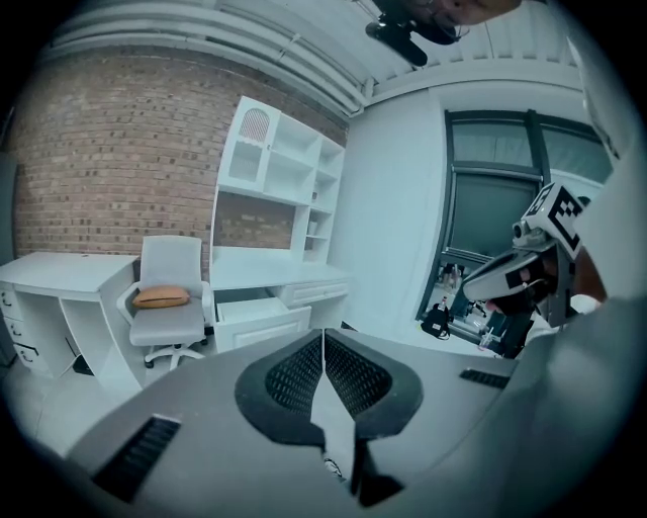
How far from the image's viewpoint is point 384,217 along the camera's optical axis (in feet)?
4.315

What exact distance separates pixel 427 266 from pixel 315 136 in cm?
141.2

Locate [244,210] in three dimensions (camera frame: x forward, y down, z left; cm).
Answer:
(116.4, -38.0, 64.5)

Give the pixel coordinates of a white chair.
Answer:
(169, 296)

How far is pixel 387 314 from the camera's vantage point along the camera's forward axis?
1.280 metres

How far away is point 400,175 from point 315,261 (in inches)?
43.97

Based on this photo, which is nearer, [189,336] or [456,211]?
[189,336]

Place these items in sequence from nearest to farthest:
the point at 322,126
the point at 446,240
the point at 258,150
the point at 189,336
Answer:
the point at 189,336 → the point at 258,150 → the point at 446,240 → the point at 322,126

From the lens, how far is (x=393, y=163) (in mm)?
1220

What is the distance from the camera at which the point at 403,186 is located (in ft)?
3.841

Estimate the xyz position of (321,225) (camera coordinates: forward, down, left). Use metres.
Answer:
(1.466, -0.308, 0.001)

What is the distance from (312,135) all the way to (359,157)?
0.632 metres

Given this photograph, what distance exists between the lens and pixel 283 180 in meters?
1.241

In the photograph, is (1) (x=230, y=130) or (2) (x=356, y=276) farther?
(2) (x=356, y=276)

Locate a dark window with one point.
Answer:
(505,207)

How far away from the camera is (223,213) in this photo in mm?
1067

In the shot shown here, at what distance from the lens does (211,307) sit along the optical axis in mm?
624

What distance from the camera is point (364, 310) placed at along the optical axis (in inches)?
57.33

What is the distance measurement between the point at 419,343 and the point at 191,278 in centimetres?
181.5
